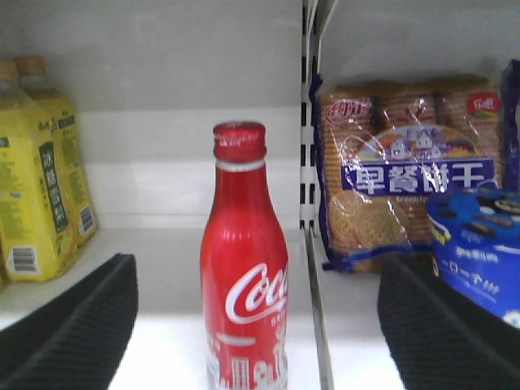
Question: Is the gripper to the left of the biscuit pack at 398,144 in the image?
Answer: Yes

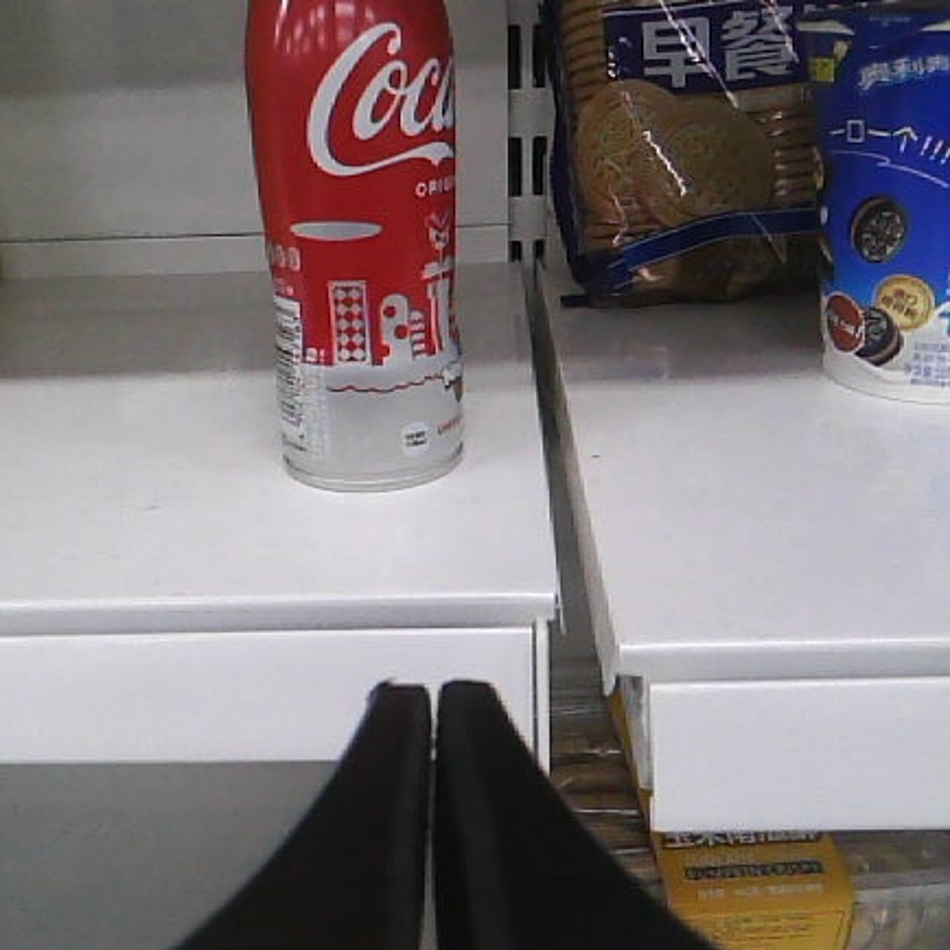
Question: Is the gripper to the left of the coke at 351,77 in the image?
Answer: No

